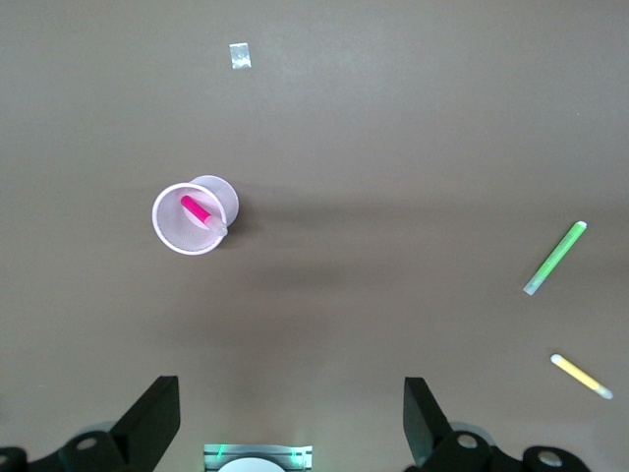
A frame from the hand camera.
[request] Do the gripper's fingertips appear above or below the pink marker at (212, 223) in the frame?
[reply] below
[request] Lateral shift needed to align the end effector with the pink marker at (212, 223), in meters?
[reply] left: 0.116 m
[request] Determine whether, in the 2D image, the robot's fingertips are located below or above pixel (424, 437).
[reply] above
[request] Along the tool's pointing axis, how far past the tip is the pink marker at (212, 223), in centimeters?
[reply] around 30.1 cm
